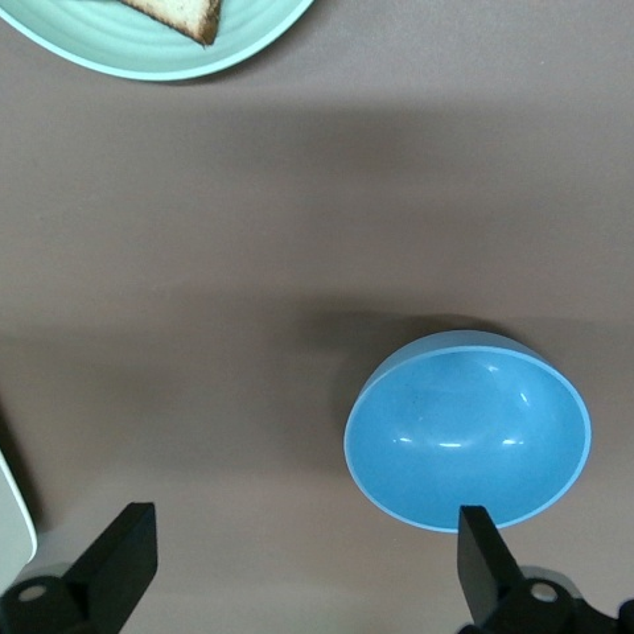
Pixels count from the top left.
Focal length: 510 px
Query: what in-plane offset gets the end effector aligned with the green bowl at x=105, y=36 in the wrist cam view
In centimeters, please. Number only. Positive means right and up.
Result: (-10.0, +18.9)
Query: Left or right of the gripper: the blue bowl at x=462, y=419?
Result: right
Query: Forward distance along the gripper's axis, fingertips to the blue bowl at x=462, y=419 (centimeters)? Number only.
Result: 16.6
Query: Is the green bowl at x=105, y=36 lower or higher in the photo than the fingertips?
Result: higher
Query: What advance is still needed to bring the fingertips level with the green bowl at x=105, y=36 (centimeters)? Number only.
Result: 8.9
